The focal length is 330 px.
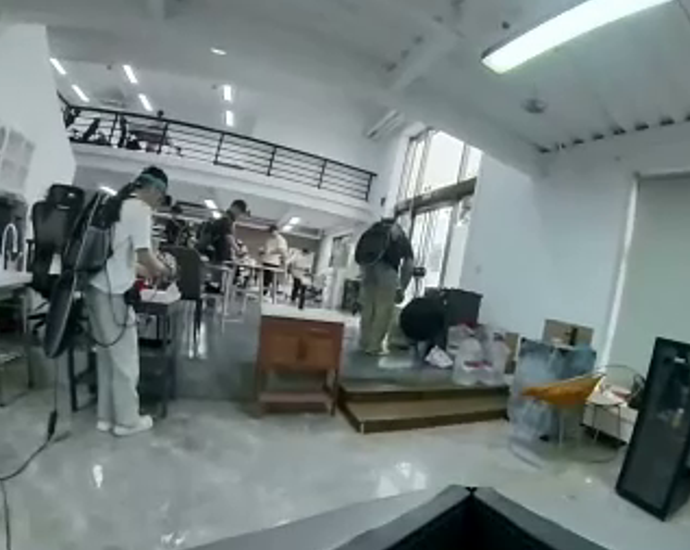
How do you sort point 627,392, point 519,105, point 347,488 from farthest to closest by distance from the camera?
1. point 519,105
2. point 627,392
3. point 347,488

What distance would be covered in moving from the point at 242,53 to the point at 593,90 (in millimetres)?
2758

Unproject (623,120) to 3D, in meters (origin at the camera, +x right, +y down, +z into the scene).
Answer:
(2.304, -1.518, 2.103)

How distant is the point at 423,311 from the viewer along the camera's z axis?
3.55m

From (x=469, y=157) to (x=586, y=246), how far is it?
326.7 centimetres

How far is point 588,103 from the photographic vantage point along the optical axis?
2.15m

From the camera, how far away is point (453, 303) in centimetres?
361.0

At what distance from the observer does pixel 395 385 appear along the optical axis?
9.198 ft

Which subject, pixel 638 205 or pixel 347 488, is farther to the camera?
pixel 638 205

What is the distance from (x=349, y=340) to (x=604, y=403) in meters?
3.13

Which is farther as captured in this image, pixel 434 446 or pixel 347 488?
pixel 434 446

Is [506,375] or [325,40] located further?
[506,375]

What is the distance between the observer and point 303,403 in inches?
102.31

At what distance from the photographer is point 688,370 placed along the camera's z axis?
1.06 metres

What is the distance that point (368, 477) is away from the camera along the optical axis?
171.0 centimetres

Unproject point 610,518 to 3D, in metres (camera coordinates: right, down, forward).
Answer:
(1.337, 1.356, 1.077)

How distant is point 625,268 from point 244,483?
340.5cm

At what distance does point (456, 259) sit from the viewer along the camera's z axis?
17.419ft

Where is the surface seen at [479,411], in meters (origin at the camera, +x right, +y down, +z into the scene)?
(1.135, 1.226, 2.565)

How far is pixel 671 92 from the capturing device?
4.917ft

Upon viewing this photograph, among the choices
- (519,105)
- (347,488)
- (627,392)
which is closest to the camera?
(347,488)

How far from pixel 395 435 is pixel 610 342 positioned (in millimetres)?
2166

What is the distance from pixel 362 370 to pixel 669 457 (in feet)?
8.65
